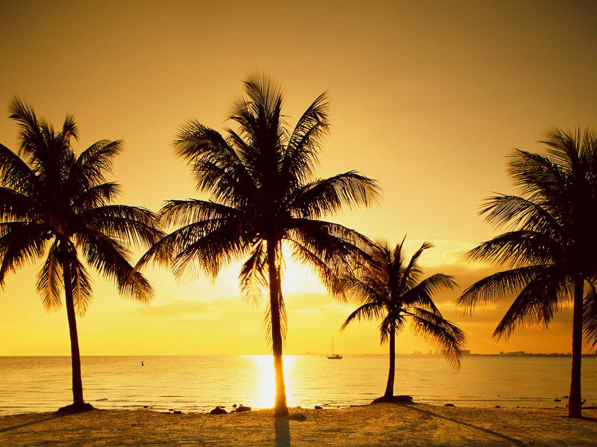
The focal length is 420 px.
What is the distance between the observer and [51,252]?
1455 cm

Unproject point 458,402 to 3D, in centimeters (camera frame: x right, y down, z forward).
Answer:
(1255, 1401, 3325)

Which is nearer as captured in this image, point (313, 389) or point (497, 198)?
point (497, 198)

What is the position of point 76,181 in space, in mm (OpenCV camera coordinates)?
(-7365, -1379, 14078)

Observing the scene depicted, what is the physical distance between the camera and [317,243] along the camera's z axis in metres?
13.2

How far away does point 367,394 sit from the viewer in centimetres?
4000

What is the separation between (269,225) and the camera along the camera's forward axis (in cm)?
1312

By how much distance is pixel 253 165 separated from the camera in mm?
13477

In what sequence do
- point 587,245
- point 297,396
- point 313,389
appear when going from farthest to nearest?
point 313,389 → point 297,396 → point 587,245

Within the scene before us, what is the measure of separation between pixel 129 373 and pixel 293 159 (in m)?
75.7

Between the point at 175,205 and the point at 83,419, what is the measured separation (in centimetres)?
663

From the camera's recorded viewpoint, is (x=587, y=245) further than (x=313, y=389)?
No

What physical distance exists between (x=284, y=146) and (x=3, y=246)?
9.29 metres

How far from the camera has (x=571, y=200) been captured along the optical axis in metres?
12.2

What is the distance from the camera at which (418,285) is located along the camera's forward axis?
19469 millimetres

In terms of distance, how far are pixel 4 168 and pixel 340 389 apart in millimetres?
40245

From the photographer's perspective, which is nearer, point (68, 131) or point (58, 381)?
point (68, 131)

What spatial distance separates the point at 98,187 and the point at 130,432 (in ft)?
26.0

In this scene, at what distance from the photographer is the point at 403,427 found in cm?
1126

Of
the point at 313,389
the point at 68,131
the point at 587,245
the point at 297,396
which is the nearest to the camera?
the point at 587,245

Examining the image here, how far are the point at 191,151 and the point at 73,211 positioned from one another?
458 centimetres

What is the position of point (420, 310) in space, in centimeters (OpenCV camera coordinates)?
(547, 390, 1902)

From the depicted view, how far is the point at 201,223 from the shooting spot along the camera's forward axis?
42.9ft
